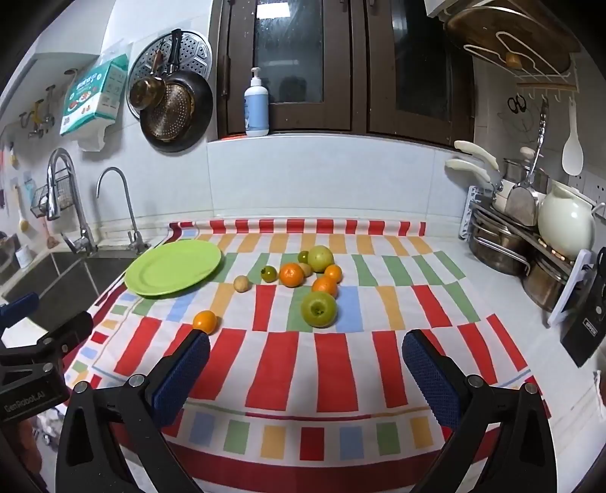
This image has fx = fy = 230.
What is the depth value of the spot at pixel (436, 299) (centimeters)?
36.0 centimeters.
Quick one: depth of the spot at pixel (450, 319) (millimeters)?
314 millimeters or so.
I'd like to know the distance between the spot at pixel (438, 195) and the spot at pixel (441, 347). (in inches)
My estimate is 17.8 inches.
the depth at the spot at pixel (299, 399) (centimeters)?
Its depth is about 21.8 centimeters.
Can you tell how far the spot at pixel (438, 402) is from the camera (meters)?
Estimated at 0.064 meters.
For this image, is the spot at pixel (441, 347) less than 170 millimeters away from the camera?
No.
